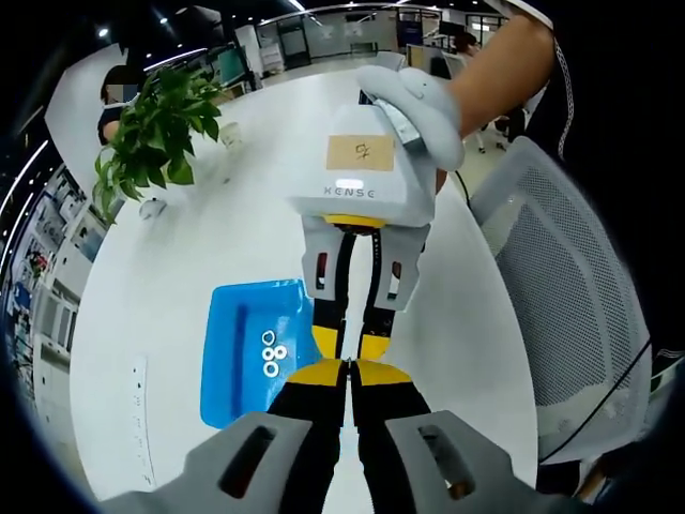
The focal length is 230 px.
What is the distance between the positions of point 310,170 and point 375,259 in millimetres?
87

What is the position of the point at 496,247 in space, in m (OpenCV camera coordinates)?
(0.245, -0.016, 0.313)

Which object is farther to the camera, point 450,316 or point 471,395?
point 450,316

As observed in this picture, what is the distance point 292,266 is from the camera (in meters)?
0.310

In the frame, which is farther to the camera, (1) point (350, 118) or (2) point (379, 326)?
(2) point (379, 326)

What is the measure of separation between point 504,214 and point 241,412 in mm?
462

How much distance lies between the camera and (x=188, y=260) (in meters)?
0.347

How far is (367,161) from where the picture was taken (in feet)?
0.257

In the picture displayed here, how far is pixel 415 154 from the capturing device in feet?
0.298

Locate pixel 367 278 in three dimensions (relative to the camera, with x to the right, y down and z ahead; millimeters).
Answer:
(26, 27, 285)

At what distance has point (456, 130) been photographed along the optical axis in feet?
0.239

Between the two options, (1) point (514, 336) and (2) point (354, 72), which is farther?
(2) point (354, 72)

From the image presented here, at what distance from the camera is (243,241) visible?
1.152ft

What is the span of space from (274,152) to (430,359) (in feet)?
1.795

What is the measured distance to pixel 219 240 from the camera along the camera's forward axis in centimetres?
36.2

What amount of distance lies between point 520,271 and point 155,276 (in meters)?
0.655

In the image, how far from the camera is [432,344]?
0.229m
